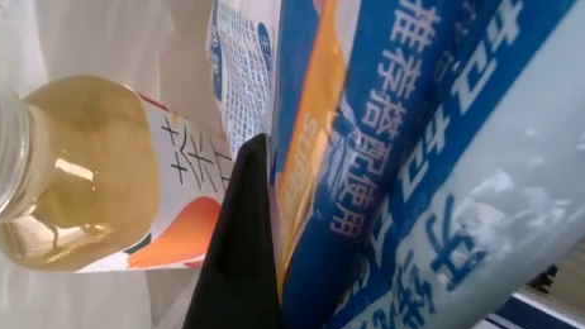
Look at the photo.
So how far away from us is pixel (x=256, y=75) in this picture in cm?

12.1cm.

How much more distant from the viewpoint is pixel (x=122, y=310) than pixel (x=66, y=142) in cm?

Around 10.0cm, I think.

Which of pixel (x=12, y=285) and pixel (x=17, y=175) is at the front, depth-wise?

Pixel (x=17, y=175) is the nearer one.

Distance from camera to the bottle at pixel (x=50, y=184): does it exceed 28cm? Reply YES or NO.

NO

What's the range from the camera to pixel (x=77, y=117) in cm?

Its depth is about 12.0cm.

